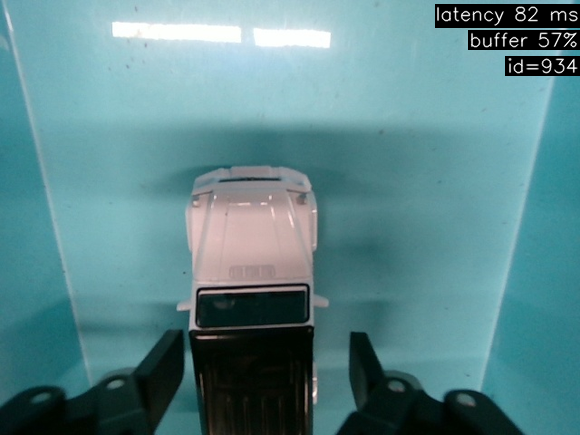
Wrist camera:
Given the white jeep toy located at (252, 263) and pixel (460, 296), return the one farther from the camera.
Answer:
Pixel (460, 296).
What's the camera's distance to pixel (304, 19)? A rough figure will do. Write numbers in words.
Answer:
One hundred thirty-three millimetres.
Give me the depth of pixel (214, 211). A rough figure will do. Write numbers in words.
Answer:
One hundred twenty-one millimetres.
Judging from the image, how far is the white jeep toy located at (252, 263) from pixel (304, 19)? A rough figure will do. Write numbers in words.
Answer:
Ninety-four millimetres.
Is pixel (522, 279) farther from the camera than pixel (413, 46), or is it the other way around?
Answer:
Pixel (522, 279).
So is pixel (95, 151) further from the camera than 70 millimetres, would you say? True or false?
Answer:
True.
